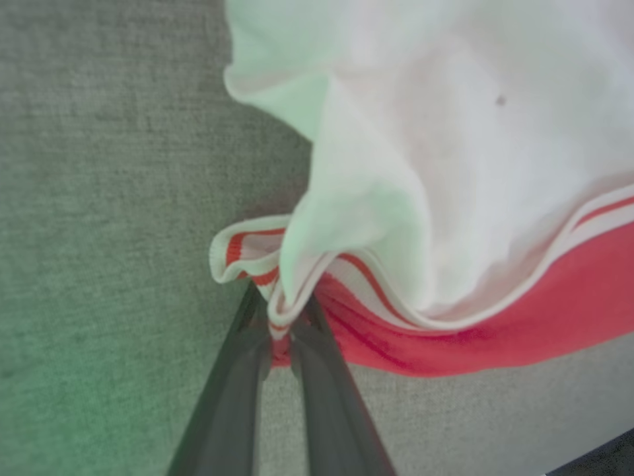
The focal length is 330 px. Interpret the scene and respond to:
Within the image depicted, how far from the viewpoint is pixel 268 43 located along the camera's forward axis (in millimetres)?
62

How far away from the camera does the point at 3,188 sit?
5.5 centimetres

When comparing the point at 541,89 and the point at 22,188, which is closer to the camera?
the point at 22,188

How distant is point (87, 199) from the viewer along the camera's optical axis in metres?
0.061

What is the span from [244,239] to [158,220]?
2.0cm

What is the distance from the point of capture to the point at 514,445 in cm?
15.3

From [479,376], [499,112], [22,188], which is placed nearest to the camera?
[22,188]

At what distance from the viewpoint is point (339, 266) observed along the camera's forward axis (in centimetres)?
8.2

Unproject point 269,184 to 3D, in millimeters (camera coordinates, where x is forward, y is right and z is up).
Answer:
(73, -11, 12)

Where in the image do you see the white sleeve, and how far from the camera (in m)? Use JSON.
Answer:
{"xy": [491, 165], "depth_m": 0.080}

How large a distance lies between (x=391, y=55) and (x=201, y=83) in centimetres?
3.8

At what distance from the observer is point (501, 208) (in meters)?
0.086

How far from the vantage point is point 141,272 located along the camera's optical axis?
6.9 cm

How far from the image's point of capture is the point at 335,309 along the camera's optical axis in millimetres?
87

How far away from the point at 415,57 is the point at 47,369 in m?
0.106

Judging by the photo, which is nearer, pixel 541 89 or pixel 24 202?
pixel 24 202

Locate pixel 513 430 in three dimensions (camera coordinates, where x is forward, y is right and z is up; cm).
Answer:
(14.7, 8.5, -8.4)

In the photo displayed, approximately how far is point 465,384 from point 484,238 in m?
0.065
